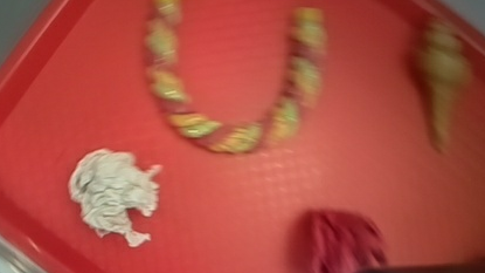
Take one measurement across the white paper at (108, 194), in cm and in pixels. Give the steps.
Real size ~ 5.3 cm
Edge pixels: (68, 186), (157, 205)
Size in the image = sqrt((157 - 68)**2 + (205 - 186)**2) = 91 px
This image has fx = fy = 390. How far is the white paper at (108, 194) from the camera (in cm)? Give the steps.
Distance from the camera = focal length * real size / size in the image = 390 * 5.3 / 91 = 22.7 cm
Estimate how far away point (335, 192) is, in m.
0.256
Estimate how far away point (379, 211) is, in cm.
25.6
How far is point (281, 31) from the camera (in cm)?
25.8
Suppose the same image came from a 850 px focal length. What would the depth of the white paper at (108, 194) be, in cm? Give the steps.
Distance from the camera = focal length * real size / size in the image = 850 * 5.3 / 91 = 49.5 cm
